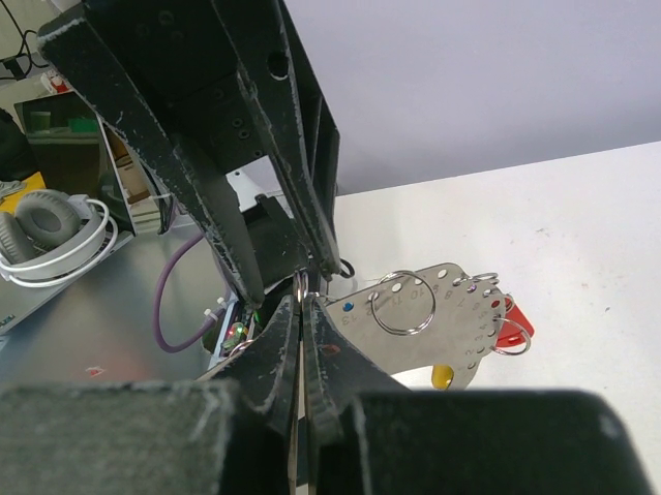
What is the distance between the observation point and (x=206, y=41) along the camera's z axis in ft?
0.520

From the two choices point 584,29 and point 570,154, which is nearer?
point 584,29

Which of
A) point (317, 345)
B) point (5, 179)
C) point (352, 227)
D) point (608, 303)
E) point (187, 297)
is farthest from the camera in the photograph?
point (5, 179)

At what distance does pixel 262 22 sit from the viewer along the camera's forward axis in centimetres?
14.3

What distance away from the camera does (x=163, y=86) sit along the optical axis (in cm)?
16.6

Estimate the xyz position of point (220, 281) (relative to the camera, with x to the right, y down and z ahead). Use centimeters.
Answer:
(-14.9, 4.6, 59.8)

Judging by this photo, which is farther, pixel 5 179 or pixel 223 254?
pixel 5 179

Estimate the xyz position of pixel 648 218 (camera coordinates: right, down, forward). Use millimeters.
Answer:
(353, -32, 513)

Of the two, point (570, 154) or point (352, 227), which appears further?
point (570, 154)

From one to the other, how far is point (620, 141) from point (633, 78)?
0.323ft

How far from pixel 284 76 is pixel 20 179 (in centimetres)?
287.7

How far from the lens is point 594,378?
0.372 meters

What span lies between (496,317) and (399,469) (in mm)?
161

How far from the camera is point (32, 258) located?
683 mm

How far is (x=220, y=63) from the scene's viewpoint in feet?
0.537

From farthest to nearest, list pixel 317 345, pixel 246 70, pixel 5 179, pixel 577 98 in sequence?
1. pixel 5 179
2. pixel 577 98
3. pixel 246 70
4. pixel 317 345

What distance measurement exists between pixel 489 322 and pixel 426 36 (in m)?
0.552

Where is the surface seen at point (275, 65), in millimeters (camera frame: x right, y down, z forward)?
(-19, -62, 151)

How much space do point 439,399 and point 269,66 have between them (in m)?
0.140

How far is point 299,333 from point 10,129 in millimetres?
2941

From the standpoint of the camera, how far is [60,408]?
0.102 feet

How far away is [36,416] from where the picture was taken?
0.100 feet

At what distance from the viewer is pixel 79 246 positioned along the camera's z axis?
63.9 centimetres
